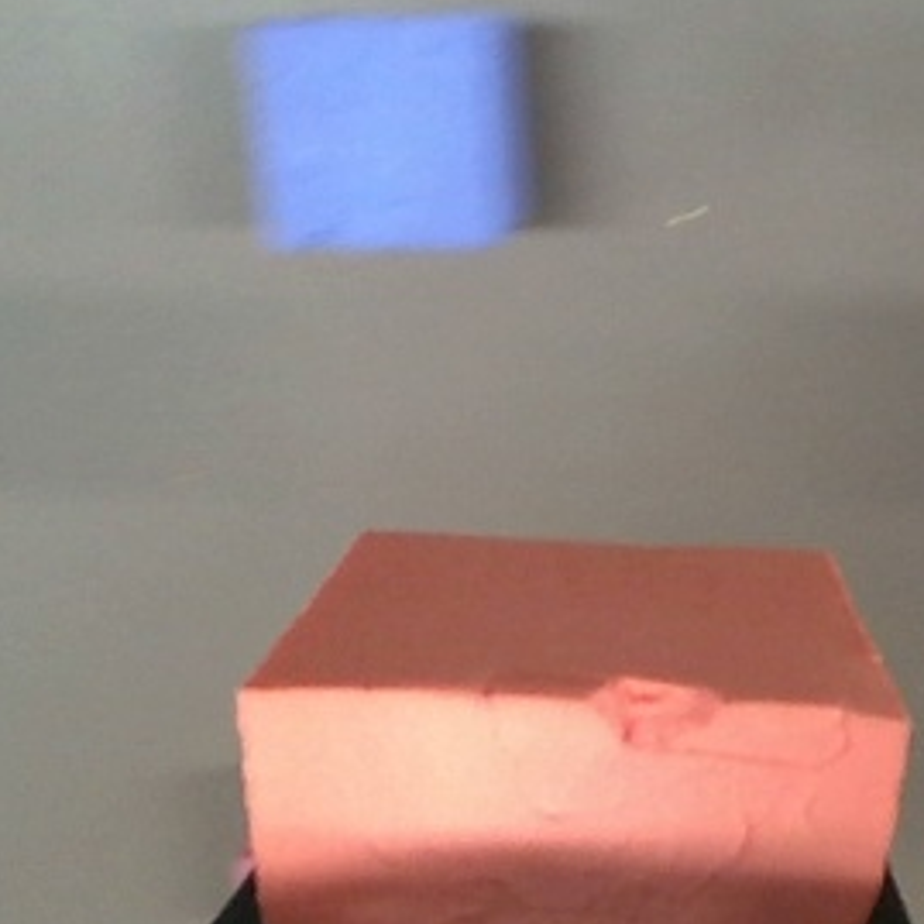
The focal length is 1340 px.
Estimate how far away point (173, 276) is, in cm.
41.7
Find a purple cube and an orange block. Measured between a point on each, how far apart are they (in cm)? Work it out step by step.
Purple cube: pixel (389, 132), depth ≈ 34.6 cm
Orange block: pixel (568, 791), depth ≈ 12.7 cm
Offset in the image plane ≈ 12.8 cm
Depth offset = 34.6 - 12.7 = 21.9 cm
Total distance = sqrt(offset in the image plane^2 + depth offset^2) = sqrt(12.8^2 + 21.9^2) = 25.4 cm
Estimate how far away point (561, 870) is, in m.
0.130
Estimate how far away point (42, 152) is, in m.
0.406
